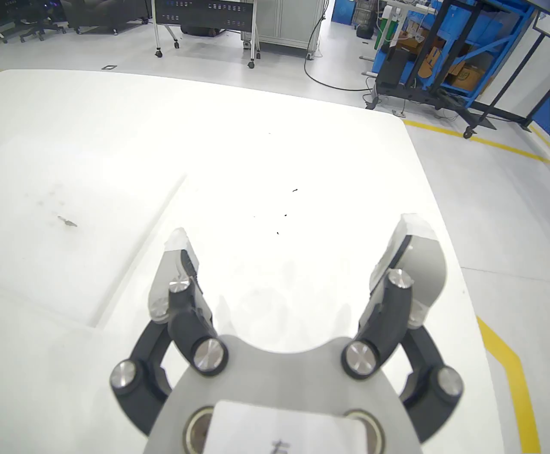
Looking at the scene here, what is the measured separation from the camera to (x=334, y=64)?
2.581 meters

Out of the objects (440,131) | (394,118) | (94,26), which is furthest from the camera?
(94,26)

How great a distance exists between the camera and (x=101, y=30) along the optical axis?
118.58 inches

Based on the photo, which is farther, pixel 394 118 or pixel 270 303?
pixel 394 118

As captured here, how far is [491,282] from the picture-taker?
961mm

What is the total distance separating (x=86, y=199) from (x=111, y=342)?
171mm

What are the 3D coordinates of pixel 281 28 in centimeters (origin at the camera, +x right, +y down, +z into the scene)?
(3.2, -237.2, 242.0)

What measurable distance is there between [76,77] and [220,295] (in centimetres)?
60.4

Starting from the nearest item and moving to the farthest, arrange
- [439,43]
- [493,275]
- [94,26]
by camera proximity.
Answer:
[493,275] < [439,43] < [94,26]

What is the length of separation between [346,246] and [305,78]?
8.398ft

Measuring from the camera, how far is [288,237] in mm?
234

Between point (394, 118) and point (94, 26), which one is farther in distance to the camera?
point (94, 26)

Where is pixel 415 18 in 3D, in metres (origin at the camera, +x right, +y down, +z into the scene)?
(1.527, -2.247, 2.082)

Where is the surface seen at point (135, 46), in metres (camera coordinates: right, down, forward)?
(-1.990, -2.388, 2.582)

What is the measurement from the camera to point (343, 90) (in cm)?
214.0

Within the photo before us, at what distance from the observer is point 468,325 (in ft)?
0.662

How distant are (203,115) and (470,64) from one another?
3334 mm

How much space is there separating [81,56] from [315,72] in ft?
9.924

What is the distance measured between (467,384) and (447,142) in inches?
86.21

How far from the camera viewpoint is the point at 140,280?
0.187m

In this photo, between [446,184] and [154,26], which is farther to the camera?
[154,26]

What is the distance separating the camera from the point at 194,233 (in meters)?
0.222

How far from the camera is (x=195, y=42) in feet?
8.972
